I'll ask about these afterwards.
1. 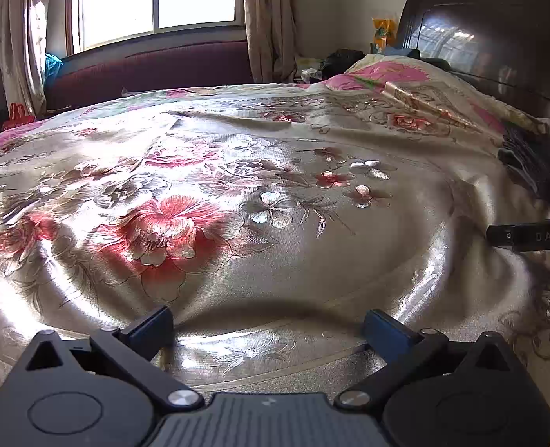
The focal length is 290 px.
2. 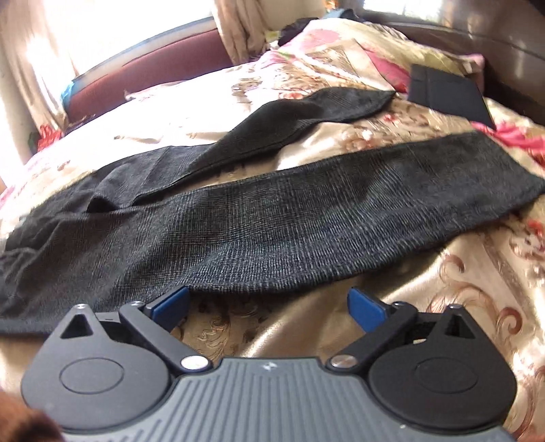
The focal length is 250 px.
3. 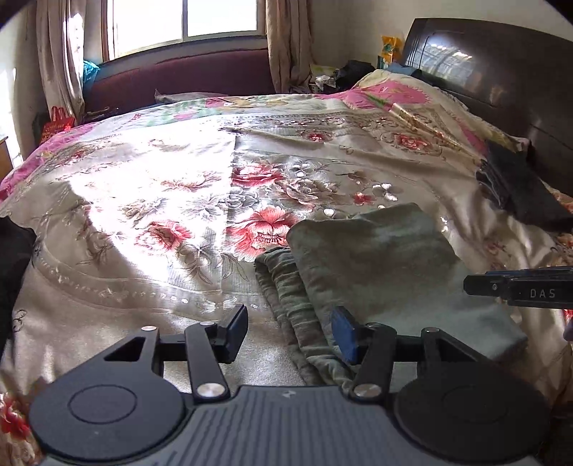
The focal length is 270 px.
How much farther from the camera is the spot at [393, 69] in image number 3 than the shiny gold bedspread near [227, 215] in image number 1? 93.6 centimeters.
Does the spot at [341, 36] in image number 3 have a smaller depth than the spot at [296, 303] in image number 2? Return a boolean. False
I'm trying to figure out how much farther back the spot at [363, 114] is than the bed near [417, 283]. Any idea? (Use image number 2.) 19.6 centimeters.
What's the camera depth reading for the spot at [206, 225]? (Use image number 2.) 23.0 centimeters.
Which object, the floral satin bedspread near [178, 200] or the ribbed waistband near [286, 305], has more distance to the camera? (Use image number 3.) The floral satin bedspread.
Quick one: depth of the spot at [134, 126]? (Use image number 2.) 60.4 centimeters.
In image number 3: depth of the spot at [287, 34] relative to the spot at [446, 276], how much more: 140.5 centimeters.
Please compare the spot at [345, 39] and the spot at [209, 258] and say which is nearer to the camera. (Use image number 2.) The spot at [209, 258].
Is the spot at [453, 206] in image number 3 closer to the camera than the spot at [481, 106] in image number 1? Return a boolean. True
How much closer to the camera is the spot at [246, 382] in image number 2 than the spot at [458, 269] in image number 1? 11.2 centimeters.
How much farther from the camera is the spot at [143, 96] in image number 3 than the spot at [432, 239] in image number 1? 144.9 centimeters.
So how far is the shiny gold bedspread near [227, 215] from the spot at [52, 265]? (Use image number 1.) 12.9 centimeters.
